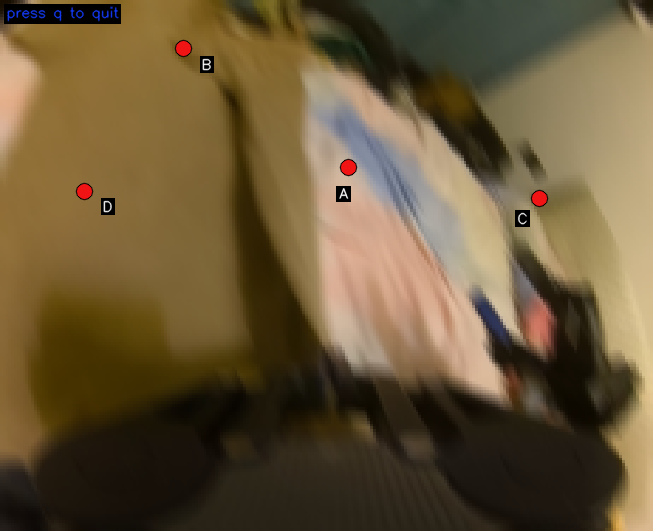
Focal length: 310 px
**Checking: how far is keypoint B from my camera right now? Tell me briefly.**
The z-distance from the camera to keypoint B is 25.3 centimetres.

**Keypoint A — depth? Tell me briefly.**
Keypoint A lies at roughly 39.8 centimetres from the camera.

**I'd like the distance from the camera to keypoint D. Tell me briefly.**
Along the camera's viewing axis, keypoint D is 15.3 centimetres out.

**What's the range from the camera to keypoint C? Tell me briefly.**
The distance from the camera to keypoint C is 123.8 centimetres.

